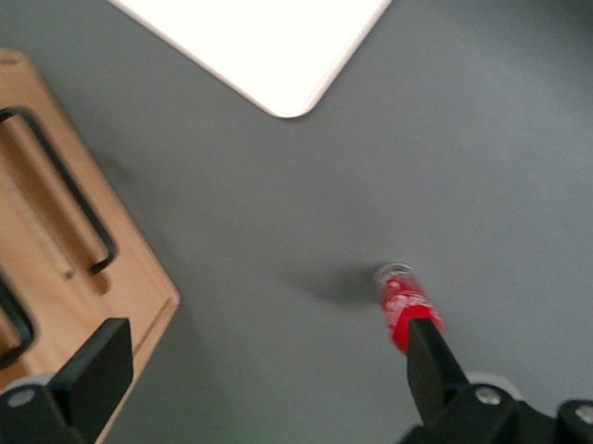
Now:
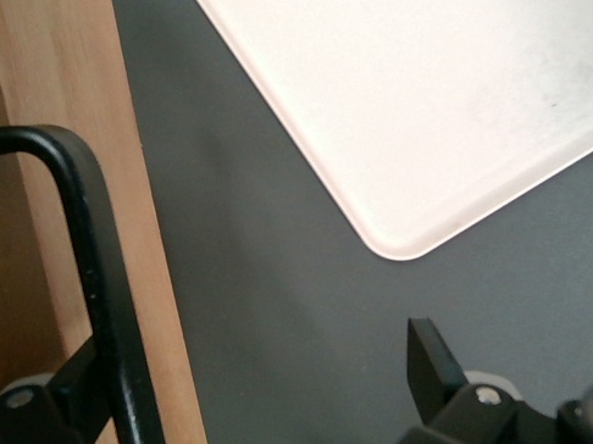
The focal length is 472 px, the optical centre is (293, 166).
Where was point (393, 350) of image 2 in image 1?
[323, 184]
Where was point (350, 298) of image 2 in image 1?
[280, 158]
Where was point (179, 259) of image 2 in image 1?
[152, 178]
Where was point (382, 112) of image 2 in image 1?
[251, 20]
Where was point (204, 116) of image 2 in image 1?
[131, 68]
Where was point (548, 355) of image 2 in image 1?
[424, 145]
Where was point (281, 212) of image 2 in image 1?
[210, 116]
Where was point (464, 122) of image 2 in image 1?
[307, 6]
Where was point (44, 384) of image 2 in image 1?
on the gripper
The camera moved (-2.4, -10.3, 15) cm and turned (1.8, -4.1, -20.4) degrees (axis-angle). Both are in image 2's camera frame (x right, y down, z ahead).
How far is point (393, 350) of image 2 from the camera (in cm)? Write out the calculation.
Match in image 1: (323, 184)
Lens distortion: small
Corrected for the turn = (323, 184) rotated by (-1.8, 4.1, 20.4) degrees = (346, 214)
Shift in y = 214 − 350 = -136 px
Pixels from centre = 214 − 166 = 48 px
Depth = (focal length × move down − pixels from centre × move ahead) ÷ shift = (472 × (-10.3) − 48 × 15) ÷ (-136) = (-4861.6 − 720) ÷ (-136) = -5581.6 ÷ (-136) = 41.0 cm
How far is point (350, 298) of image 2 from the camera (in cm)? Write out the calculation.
Match in image 1: (280, 158)
Lens distortion: small
Corrected for the turn = (280, 158) rotated by (-1.8, 4.1, 20.4) degrees = (314, 174)
Shift in y = 174 − 298 = -124 px
Pixels from centre = 174 − 166 = 8 px
Depth = (focal length × move down − pixels from centre × move ahead) ÷ shift = (472 × (-10.3) − 8 × 15) ÷ (-124) = (-4861.6 − 120) ÷ (-124) = -4981.6 ÷ (-124) = 40.2 cm
